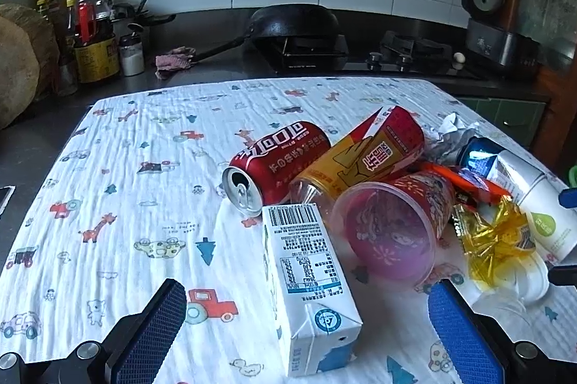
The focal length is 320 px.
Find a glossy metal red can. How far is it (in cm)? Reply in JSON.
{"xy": [276, 165], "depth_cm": 29.1}
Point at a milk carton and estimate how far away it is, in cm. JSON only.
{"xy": [311, 291], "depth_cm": 18.2}
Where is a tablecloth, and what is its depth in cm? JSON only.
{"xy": [106, 190], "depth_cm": 33.5}
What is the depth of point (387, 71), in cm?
83.6
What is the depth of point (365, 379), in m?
0.19
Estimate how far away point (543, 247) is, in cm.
30.1
